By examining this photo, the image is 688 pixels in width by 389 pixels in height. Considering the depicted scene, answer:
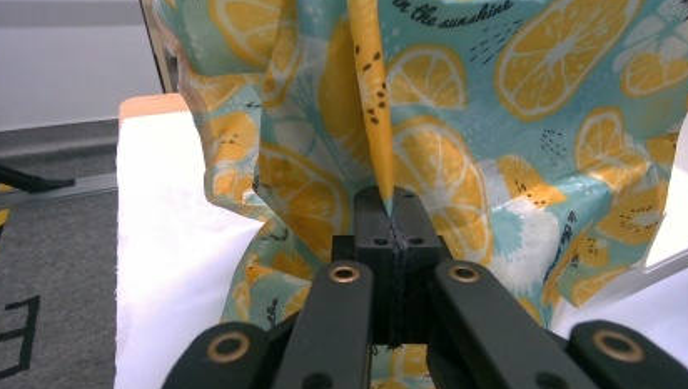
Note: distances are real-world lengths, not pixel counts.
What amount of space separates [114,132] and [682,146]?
65.11 inches

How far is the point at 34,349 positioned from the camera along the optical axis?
814 millimetres

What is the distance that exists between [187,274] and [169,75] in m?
1.35

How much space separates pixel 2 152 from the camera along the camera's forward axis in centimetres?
128.9

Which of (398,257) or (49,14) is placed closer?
(398,257)

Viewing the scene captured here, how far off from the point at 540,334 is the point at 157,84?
158.2cm

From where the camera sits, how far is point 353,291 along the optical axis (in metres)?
0.07

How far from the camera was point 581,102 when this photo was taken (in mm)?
158

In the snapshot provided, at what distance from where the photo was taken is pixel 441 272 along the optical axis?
72 mm

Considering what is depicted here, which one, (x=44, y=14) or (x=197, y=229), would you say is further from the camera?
(x=44, y=14)

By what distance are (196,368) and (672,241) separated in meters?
0.46

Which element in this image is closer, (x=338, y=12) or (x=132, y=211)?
(x=338, y=12)

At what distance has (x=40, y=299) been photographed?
902 millimetres

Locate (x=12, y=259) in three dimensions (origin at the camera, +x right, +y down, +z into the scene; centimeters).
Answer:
(-89.7, 17.6, 97.8)

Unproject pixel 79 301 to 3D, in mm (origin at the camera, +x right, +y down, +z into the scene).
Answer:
(-666, 269, 907)

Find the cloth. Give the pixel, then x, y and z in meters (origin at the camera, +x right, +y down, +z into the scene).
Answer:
[458, 121], at (0.044, -0.028, 0.140)

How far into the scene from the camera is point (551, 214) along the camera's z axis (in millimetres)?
160

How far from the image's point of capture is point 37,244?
102.2 centimetres
